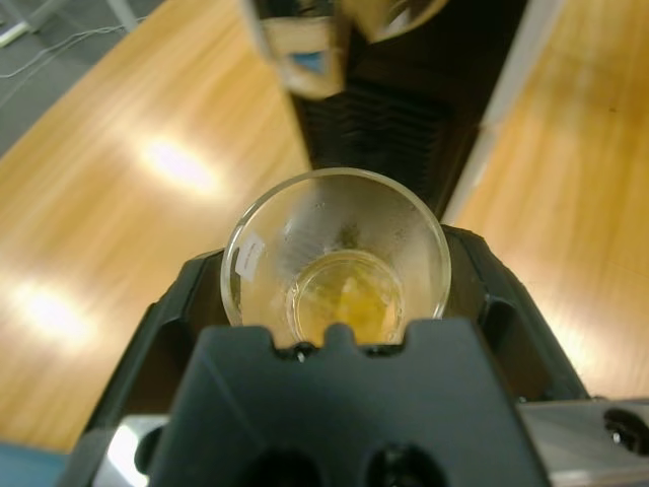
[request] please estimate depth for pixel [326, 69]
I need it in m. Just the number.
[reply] 0.111
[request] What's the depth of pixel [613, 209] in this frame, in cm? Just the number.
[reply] 20.6
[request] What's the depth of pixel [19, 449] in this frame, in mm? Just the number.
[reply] 184
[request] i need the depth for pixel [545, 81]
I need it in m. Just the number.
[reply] 0.254
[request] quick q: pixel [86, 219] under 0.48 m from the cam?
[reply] Yes
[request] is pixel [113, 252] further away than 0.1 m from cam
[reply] Yes
